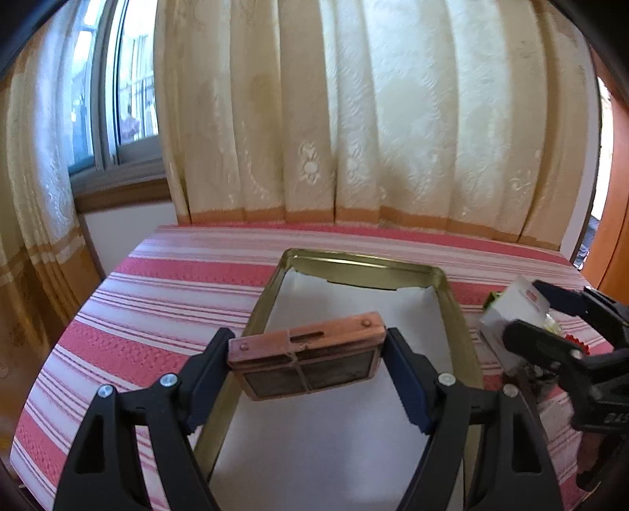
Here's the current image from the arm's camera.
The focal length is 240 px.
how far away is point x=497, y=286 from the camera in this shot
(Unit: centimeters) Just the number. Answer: 31.8
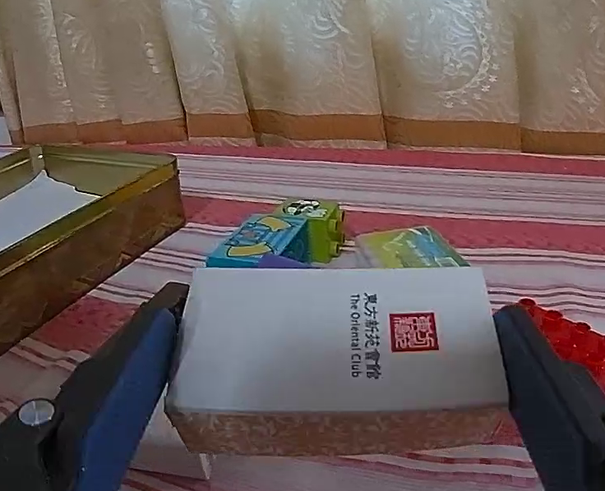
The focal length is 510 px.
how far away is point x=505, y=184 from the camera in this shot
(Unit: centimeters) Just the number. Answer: 43.5
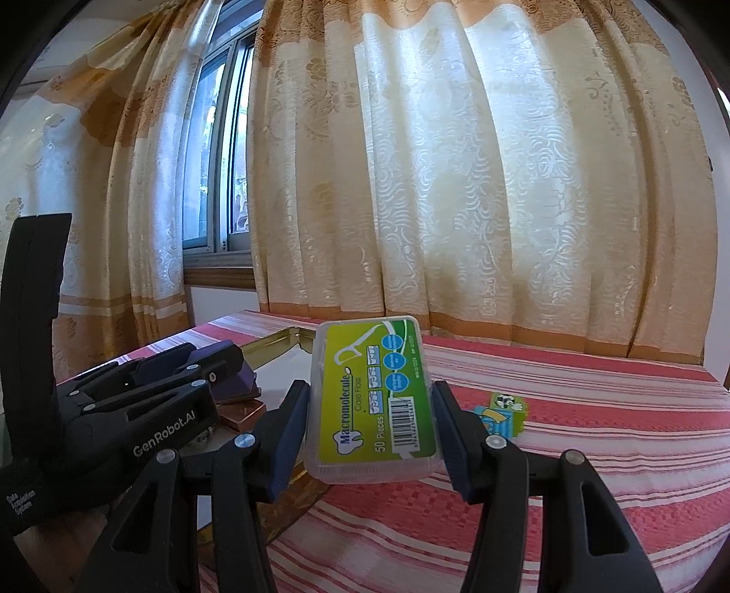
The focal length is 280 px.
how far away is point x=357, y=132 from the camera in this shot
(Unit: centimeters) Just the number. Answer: 45.7
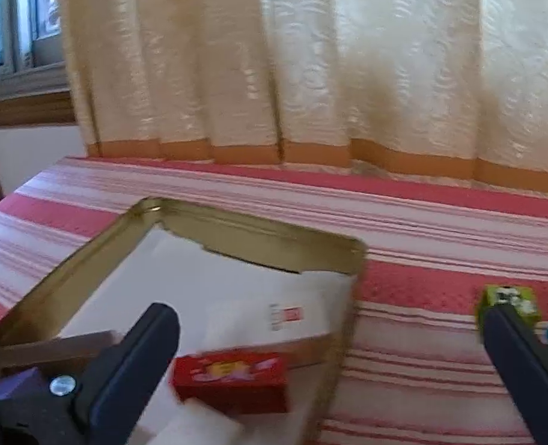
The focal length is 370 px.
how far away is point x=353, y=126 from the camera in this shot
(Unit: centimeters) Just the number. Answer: 44.0
